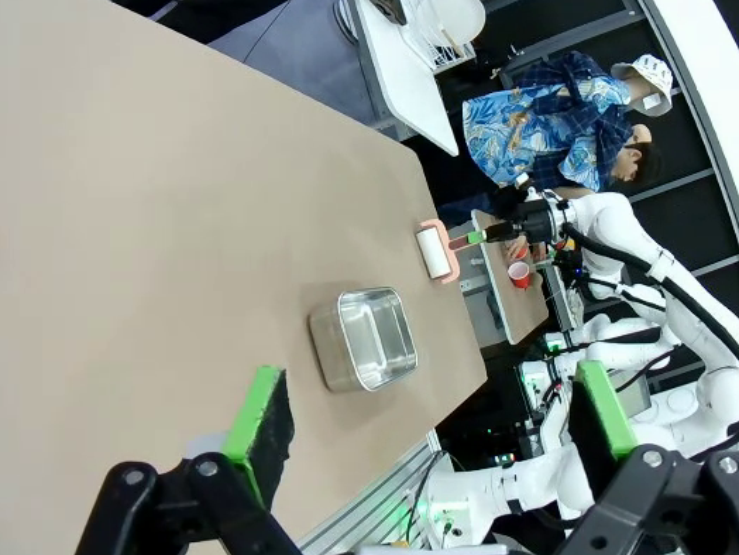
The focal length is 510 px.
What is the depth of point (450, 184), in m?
2.212
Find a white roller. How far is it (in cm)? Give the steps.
Position in the image: (428, 239)
Opposite edges: (424, 229), (442, 275)
Apparent span = sqrt((442 - 424)^2 + (275 - 229)^2) = 49 px
True span ≈ 10.2 cm
Depth = focal length * true span / apparent span = 510 * 10.2 / 49 = 106.2 cm
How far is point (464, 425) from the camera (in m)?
2.127
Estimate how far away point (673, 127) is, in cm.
393.7
